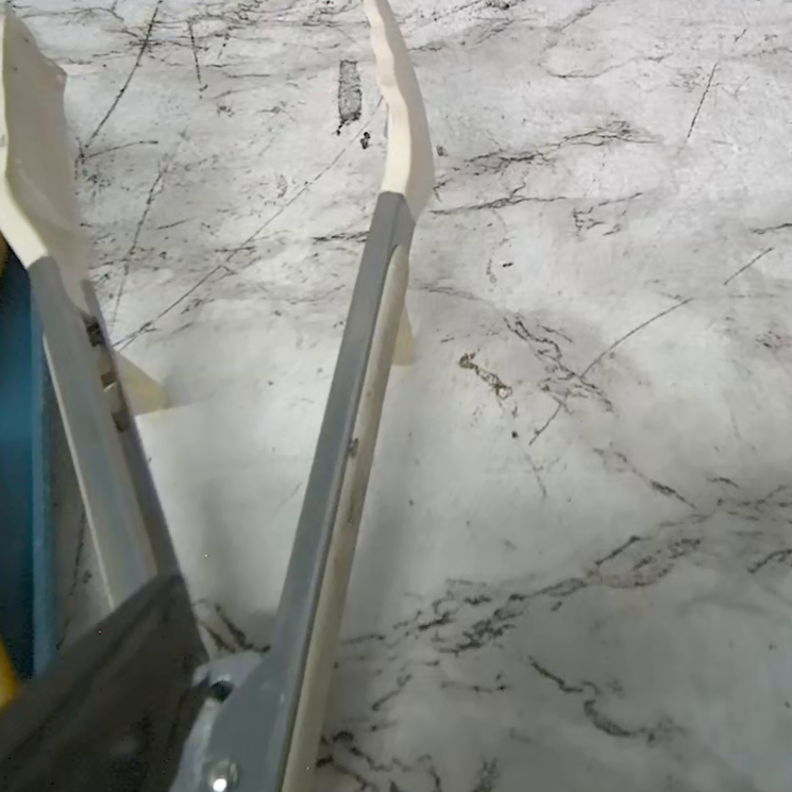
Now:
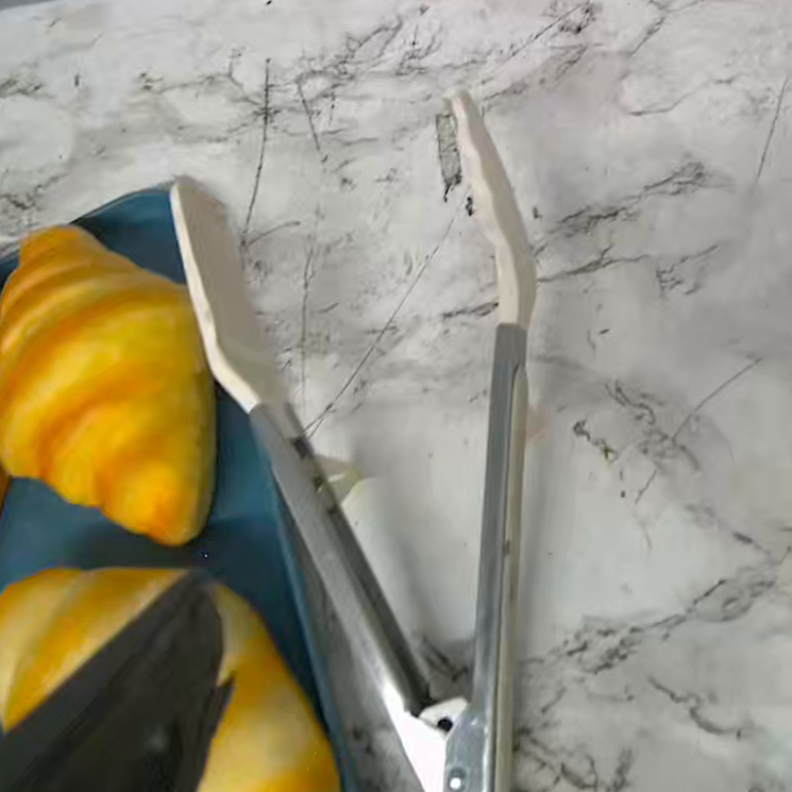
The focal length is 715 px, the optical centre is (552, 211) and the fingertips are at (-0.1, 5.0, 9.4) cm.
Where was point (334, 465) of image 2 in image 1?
[137, 375]
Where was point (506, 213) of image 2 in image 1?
[407, 80]
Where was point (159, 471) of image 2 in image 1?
out of view
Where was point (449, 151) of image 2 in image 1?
[350, 90]
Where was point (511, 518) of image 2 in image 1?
[364, 413]
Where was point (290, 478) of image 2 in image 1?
[69, 366]
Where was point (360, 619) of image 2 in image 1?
[124, 532]
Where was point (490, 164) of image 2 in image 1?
[395, 38]
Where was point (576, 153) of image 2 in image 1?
[493, 104]
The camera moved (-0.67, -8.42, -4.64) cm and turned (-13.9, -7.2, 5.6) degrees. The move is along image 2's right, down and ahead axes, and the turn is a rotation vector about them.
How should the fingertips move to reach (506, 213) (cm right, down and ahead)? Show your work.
Same point in image 1: (407, 80)
Lens distortion: small
Without the rotation = (407, 80) rotated by (13.9, 7.2, -5.6) degrees = (470, -95)
Disparity in y = -95 - 213 = -308 px
Pixels from centre = -95 - 211 = -306 px
Depth = (focal length · move down - pixels from centre · move ahead) / disparity = (715 · (-8.42) - (-306) · (-4.64)) / (-308) = (-6020.3 - 1419.84) / (-308) = -7440.14 / (-308) = 24.2 cm
Right of the camera = (x - centre x) · depth / focal length = (506 - 552) · 24.2 / 715 = -1.6 cm
Down from the camera = (y - centre y) · depth / focal length = (213 - 211) · 24.2 / 715 = 0.1 cm
Offset = (right, down, depth) - fingertips = (-1.6, 0.1, 24.2) - (-0.1, 5.0, 9.4) = (-1.5, -4.9, 14.8) cm
Between the fingers? no
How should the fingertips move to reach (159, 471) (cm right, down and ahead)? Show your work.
Same point in image 1: out of view, so can't triangulate
Estimated depth ≈ 24.4 cm
Right of the camera ≈ -13.4 cm
Down from the camera ≈ 8.3 cm
Offset = (right, down, depth) - fingertips = (-13.4, 8.3, 24.4) - (-0.1, 5.0, 9.4) = (-13.3, 3.3, 15.0) cm
Between the fingers? no
